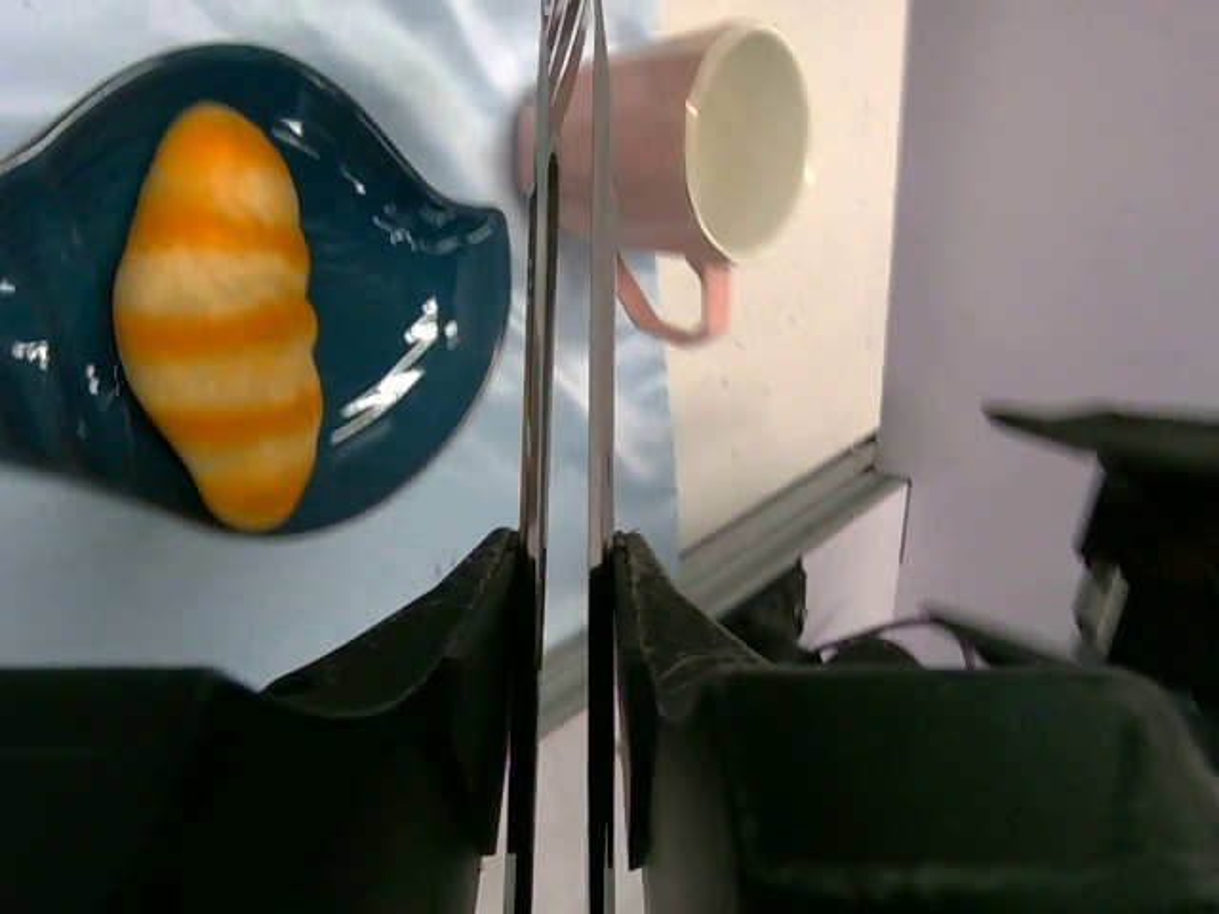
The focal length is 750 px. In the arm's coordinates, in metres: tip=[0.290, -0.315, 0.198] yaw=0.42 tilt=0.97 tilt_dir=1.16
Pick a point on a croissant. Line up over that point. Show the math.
Croissant: pixel (214, 313)
Spot straight below the gripper: (271, 430)
Error right in the image ≈ -0.013 m
Error up in the image ≈ 0.037 m
Image right, in the arm's axes = (cos(yaw), sin(yaw)) = (cos(0.42), sin(0.42)) = (0.913, 0.408)
Image up, in the arm's axes = (-sin(yaw), cos(yaw)) = (-0.408, 0.913)
Move = error right × image right + error up × image up = -0.013 × (0.913, 0.408) + 0.037 × (-0.408, 0.913) = (-0.027, 0.028) m
Goal = tip + move = (0.290, -0.315) + (-0.027, 0.028) = (0.263, -0.287) m
Distance to move = √((-0.027)² + 0.028²) = 0.039 m
Already lined up (within 0.02 m)? 0.039 ≥ 0.02, so no
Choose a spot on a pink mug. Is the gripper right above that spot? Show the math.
Pink mug: pixel (743, 179)
Spot straight below the gripper: (271, 430)
Error right in the image ≈ 0.171 m
Error up in the image ≈ 0.080 m
Image right, in the arm's axes = (cos(yaw), sin(yaw)) = (cos(0.42), sin(0.42)) = (0.913, 0.408)
Image up, in the arm's axes = (-sin(yaw), cos(yaw)) = (-0.408, 0.913)
Move = error right × image right + error up × image up = 0.171 × (0.913, 0.408) + 0.080 × (-0.408, 0.913) = (0.123, 0.143) m
Goal = tip + move = (0.290, -0.315) + (0.123, 0.143) = (0.413, -0.172) m
Distance to move = √(0.123² + 0.143²) = 0.189 m
Lined up (within 0.02 m)? 0.189 ≥ 0.02, so no
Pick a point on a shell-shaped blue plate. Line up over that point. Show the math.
Shell-shaped blue plate: pixel (412, 275)
Spot straight below the gripper: (271, 430)
Error right in the image ≈ 0.070 m
Error up in the image ≈ 0.044 m
Image right, in the arm's axes = (cos(yaw), sin(yaw)) = (cos(0.42), sin(0.42)) = (0.913, 0.408)
Image up, in the arm's axes = (-sin(yaw), cos(yaw)) = (-0.408, 0.913)
Move = error right × image right + error up × image up = 0.070 × (0.913, 0.408) + 0.044 × (-0.408, 0.913) = (0.046, 0.069) m
Goal = tip + move = (0.290, -0.315) + (0.046, 0.069) = (0.336, -0.246) m
Distance to move = √(0.046² + 0.069²) = 0.083 m
Already lined up (within 0.02 m)? 0.083 ≥ 0.02, so no
